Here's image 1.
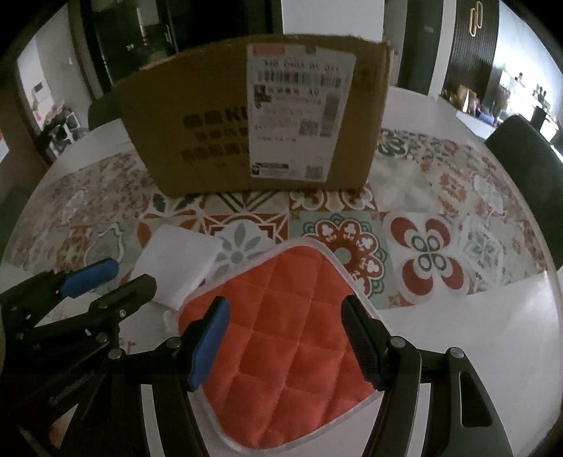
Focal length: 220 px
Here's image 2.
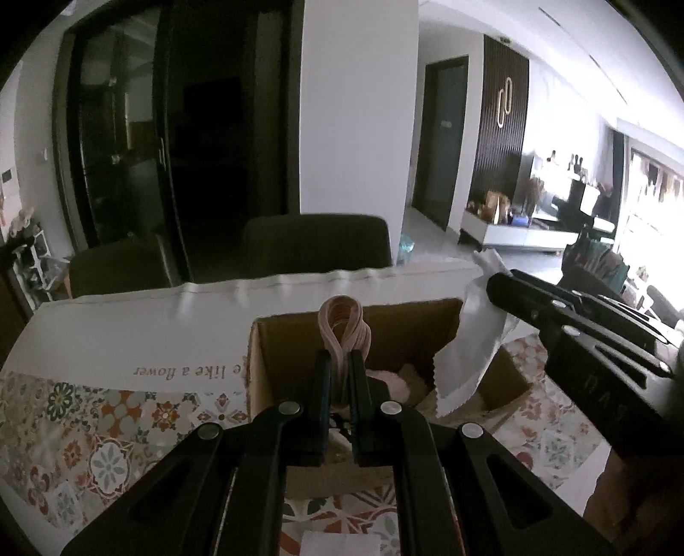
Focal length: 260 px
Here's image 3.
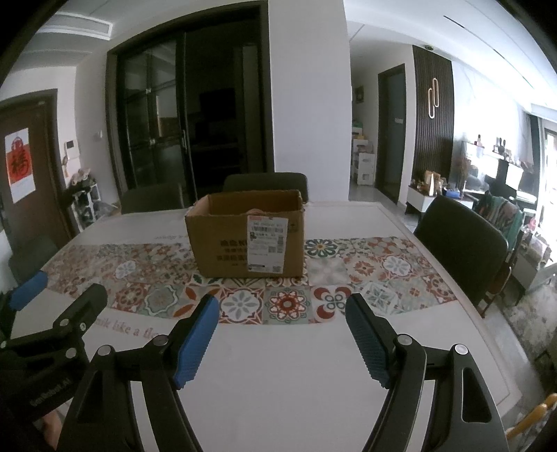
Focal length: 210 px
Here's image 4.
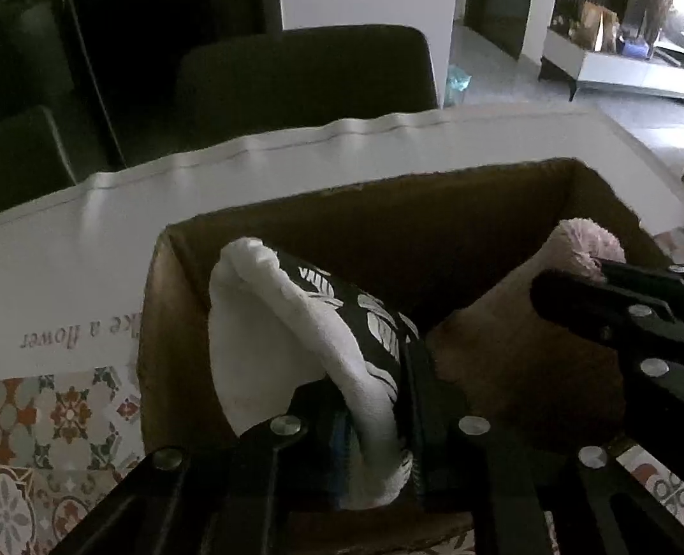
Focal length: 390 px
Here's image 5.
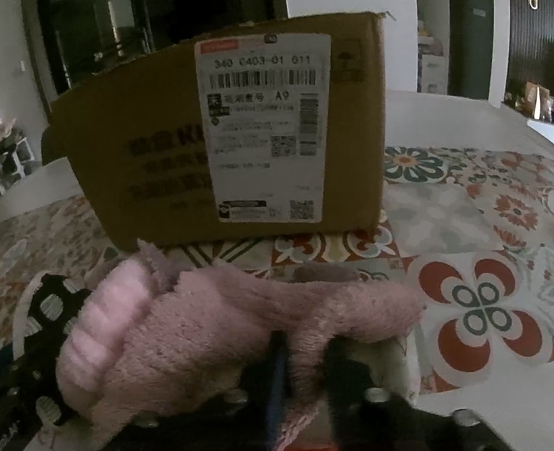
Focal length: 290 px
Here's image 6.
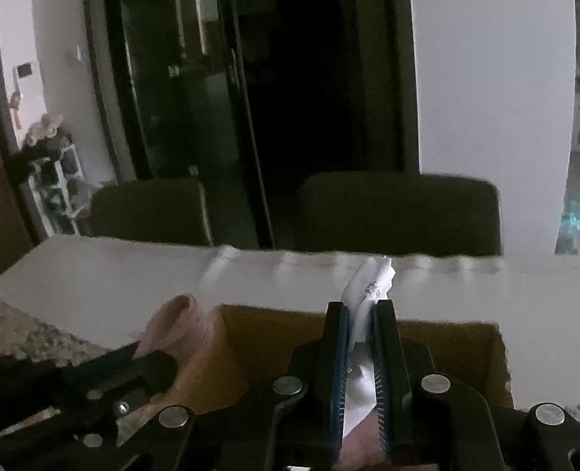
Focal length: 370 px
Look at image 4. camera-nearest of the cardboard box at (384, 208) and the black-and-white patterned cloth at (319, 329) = the black-and-white patterned cloth
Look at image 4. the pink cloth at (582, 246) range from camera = 5 inches
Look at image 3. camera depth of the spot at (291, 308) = 15 inches
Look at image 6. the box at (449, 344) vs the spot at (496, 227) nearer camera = the box at (449, 344)
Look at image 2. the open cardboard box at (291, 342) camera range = 11 inches
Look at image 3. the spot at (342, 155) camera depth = 61 inches
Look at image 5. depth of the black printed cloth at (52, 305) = 6 inches
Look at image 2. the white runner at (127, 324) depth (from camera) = 17 inches
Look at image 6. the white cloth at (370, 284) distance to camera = 5 inches
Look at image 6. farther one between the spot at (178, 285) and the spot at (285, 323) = the spot at (178, 285)
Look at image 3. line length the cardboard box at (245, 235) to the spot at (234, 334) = 7 inches
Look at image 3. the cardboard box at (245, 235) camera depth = 16 inches
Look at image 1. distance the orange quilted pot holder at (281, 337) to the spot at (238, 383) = 2 inches
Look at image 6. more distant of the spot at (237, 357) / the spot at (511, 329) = the spot at (511, 329)
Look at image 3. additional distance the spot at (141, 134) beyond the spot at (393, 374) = 56 inches
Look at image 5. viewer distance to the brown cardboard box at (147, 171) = 8 inches
